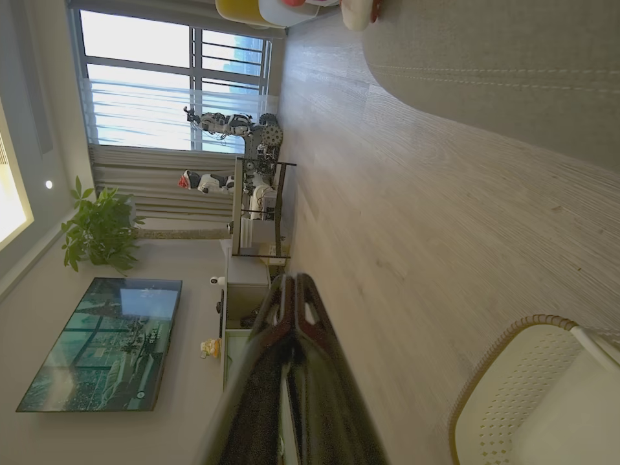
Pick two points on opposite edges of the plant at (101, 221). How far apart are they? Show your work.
Actual span ≈ 80.2 cm
Edges: (96, 264), (106, 188)
Apparent span = √((106 - 96)² + (264 - 188)²) = 77 px
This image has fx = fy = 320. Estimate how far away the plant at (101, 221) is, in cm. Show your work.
Distance from the camera = focal length · actual span / apparent span = 320 · 80.2 / 77 = 333.3 cm
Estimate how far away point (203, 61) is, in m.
3.55
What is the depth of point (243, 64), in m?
3.59
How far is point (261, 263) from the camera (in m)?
2.63
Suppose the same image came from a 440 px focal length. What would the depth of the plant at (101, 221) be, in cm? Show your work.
Distance from the camera = focal length · actual span / apparent span = 440 · 80.2 / 77 = 458.3 cm
